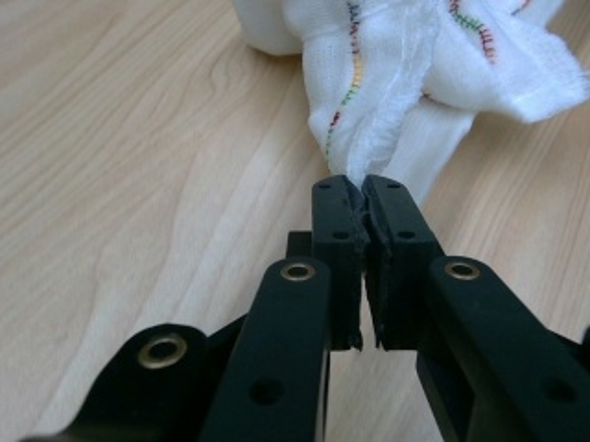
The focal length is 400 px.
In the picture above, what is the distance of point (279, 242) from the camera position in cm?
14.9

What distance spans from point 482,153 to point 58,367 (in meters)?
0.176

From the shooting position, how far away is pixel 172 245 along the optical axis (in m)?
0.150

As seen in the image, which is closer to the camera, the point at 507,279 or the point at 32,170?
the point at 507,279

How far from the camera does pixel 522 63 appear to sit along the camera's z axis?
0.521 ft

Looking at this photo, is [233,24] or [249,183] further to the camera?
[233,24]

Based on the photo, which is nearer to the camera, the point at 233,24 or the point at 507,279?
the point at 507,279

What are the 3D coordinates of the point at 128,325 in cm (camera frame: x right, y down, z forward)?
(-5.5, 3.4, 13.6)

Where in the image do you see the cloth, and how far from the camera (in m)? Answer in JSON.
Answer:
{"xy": [417, 83], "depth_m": 0.128}

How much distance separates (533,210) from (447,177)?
0.036 m

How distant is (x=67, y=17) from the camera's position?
0.220 meters

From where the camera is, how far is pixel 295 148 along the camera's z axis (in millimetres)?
171

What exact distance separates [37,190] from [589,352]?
183 mm

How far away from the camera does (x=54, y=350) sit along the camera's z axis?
0.437 ft

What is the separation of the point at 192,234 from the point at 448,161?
0.108 metres

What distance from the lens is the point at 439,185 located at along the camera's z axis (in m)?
0.160

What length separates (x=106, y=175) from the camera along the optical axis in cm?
16.7

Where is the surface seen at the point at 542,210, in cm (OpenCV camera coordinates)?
(9.9, -0.4, 15.2)
